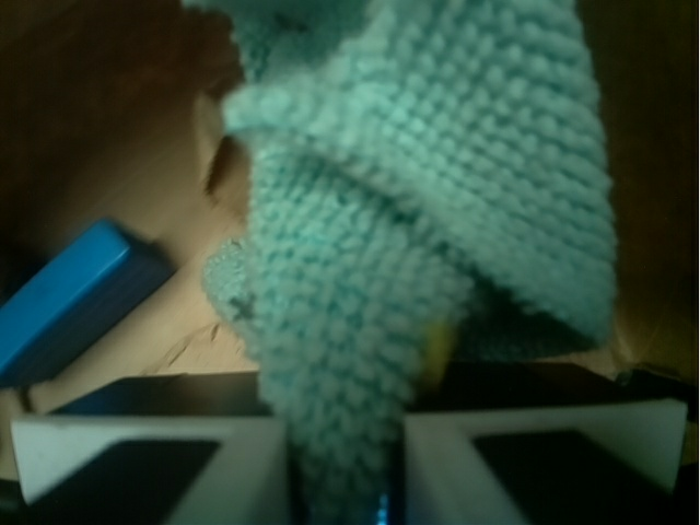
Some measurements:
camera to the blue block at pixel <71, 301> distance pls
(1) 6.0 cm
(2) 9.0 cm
2
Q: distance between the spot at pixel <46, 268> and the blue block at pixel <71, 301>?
1.2 cm
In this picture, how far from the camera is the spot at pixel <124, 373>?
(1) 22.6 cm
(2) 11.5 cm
2
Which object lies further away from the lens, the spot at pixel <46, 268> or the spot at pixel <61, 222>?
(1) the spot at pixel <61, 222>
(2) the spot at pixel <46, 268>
1
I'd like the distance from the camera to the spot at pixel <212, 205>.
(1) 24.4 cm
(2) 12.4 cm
2
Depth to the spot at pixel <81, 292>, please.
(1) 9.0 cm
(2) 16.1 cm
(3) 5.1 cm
1
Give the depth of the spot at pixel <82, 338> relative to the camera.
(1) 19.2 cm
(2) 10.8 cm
2
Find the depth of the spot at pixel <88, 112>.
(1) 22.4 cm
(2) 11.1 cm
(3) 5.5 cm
2
